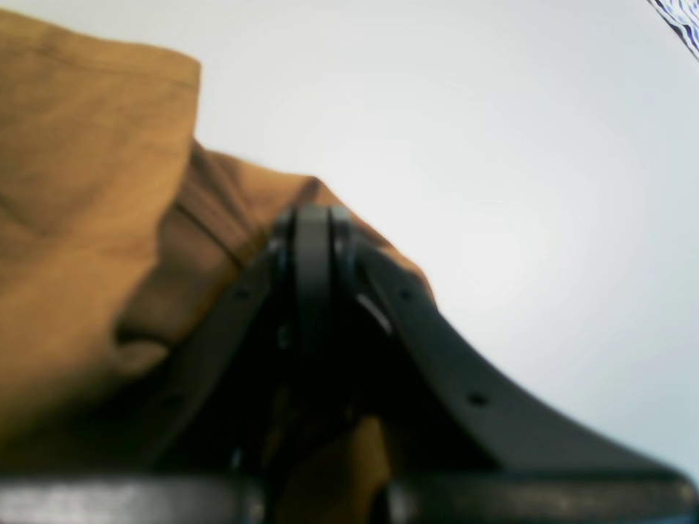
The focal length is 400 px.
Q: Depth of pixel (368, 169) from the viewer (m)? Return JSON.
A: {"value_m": 0.155}
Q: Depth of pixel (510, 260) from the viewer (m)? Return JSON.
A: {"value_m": 0.158}
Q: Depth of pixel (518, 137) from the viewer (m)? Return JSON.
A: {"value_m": 0.196}
